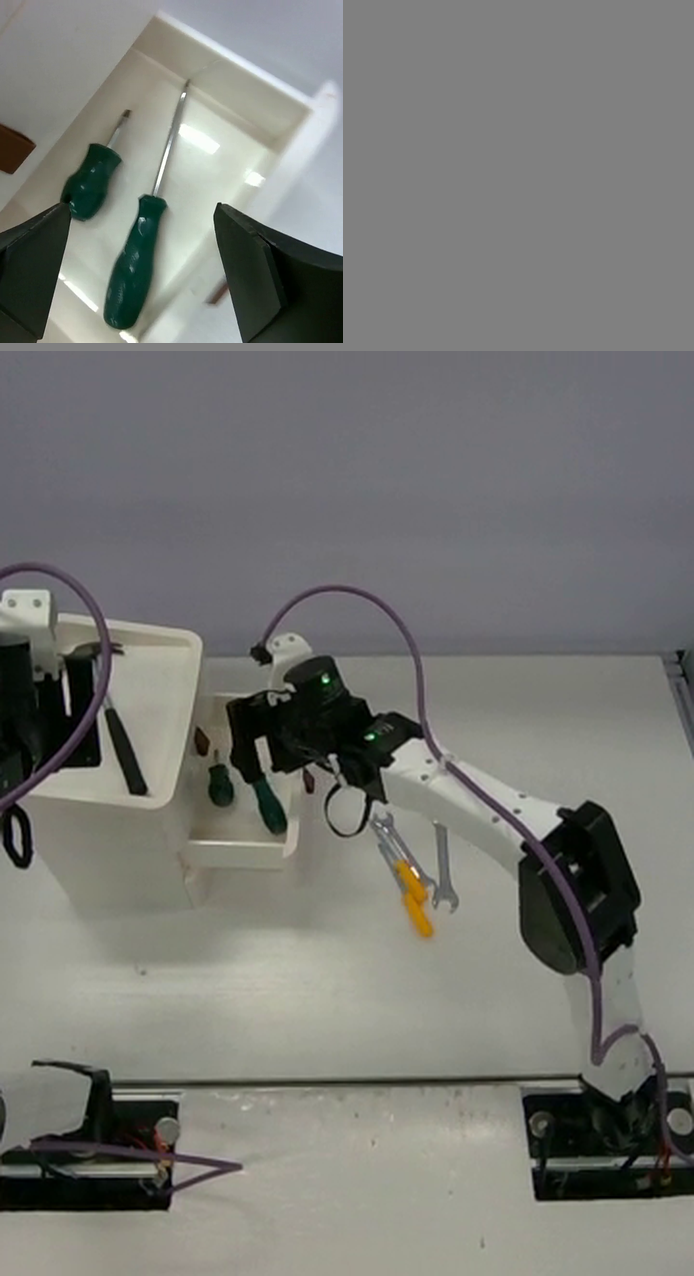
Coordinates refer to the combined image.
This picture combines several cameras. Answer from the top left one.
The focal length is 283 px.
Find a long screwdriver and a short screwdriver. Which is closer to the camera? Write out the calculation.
Long screwdriver: pixel (132, 268), depth ≈ 20.1 cm
Short screwdriver: pixel (89, 182), depth ≈ 22.1 cm
Depths: 20.1 < 22.1
Answer: long screwdriver
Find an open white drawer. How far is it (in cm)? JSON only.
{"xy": [271, 128], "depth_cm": 21.2}
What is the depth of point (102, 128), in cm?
25.5
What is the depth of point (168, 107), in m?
0.244
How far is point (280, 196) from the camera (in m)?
0.157
